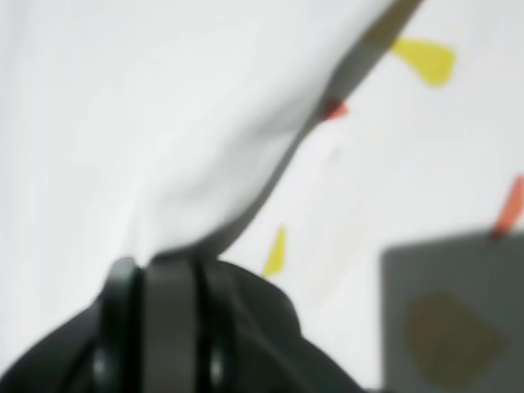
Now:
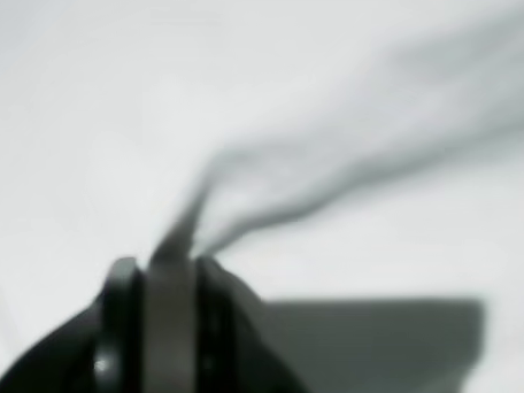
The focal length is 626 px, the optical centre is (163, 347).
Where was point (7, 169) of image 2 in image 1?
out of view
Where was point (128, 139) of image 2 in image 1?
out of view
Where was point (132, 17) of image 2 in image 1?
out of view
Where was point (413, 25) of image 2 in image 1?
out of view
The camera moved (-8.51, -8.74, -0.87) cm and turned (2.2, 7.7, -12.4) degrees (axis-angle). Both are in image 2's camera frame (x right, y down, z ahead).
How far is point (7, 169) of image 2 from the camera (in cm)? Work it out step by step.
Same point in image 1: out of view, so can't triangulate
Depth by eye: about 23.8 cm
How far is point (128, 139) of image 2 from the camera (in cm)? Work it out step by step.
Same point in image 1: out of view, so can't triangulate
Depth by eye: about 20.1 cm
